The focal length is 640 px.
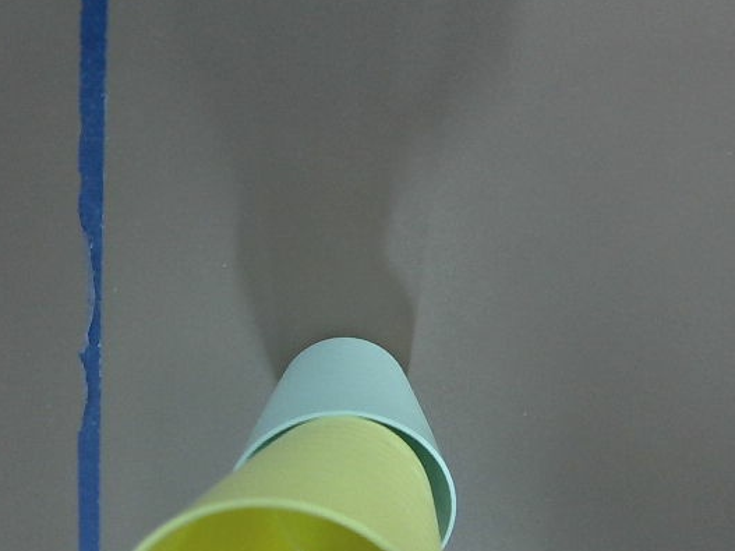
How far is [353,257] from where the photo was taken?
276mm

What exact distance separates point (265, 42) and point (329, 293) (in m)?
0.105

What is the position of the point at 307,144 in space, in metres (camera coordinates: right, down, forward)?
(-0.024, -0.053, 0.259)

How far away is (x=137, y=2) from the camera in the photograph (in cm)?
23.9

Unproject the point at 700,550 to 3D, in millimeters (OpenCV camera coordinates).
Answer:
(178, 147, 339)

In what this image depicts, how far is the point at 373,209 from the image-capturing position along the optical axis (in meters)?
0.269

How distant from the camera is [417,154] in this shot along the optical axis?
0.262 meters

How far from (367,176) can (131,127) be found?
94 millimetres

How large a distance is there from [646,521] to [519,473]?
77 millimetres

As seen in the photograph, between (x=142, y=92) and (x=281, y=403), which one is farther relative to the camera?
(x=142, y=92)

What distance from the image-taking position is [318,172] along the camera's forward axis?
26.3cm

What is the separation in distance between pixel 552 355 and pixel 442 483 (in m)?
0.102

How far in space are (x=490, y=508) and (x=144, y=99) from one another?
24.9cm

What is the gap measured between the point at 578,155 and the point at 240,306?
157mm

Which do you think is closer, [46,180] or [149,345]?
[46,180]

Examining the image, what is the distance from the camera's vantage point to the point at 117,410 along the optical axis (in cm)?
29.8

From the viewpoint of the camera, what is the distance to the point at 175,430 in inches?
11.90

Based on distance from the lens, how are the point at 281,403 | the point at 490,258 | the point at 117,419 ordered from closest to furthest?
the point at 281,403 → the point at 490,258 → the point at 117,419

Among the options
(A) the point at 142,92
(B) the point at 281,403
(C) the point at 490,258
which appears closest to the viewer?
(B) the point at 281,403

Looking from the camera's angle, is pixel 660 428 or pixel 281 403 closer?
pixel 281 403

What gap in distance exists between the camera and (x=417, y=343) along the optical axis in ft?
0.954

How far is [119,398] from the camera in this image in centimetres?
29.5

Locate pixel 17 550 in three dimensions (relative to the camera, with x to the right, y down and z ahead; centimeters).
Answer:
(-17.2, 13.5, 32.3)
